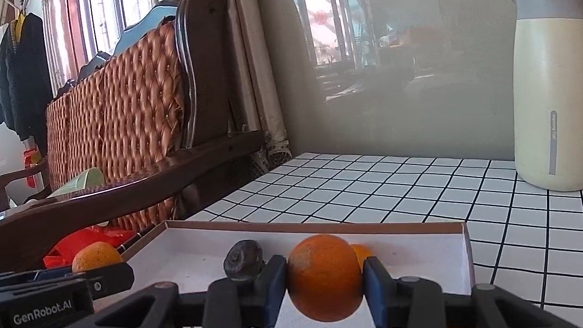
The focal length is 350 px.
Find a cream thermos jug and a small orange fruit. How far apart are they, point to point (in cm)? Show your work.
Cream thermos jug: pixel (560, 101), depth ≈ 33.3 cm
Small orange fruit: pixel (324, 274), depth ≈ 12.6 cm
Difference in the image plane ≈ 30.3 cm
Depth difference = 33.3 − 12.6 = 20.7 cm
Straight-line distance = √(difference in the image plane² + depth difference²) = √(30.3² + 20.7²) = 36.7 cm
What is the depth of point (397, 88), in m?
0.595
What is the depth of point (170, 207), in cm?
65.4
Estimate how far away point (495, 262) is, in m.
0.287
